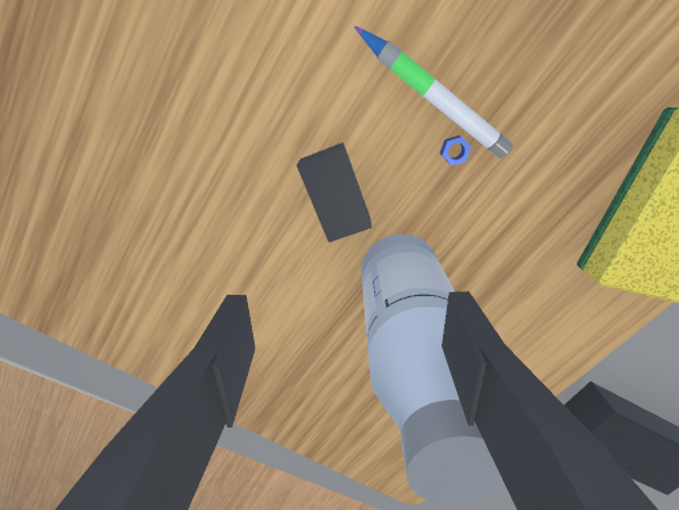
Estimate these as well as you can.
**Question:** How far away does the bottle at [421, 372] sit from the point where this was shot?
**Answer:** Roughly 12.5 cm.

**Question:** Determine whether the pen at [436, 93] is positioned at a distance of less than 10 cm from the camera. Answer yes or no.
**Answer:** No.

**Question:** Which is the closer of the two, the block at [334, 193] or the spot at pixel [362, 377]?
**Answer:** The block at [334, 193].

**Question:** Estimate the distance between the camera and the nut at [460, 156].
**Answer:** Roughly 19.6 cm.

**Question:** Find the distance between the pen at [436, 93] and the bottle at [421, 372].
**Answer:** Roughly 12.9 cm.

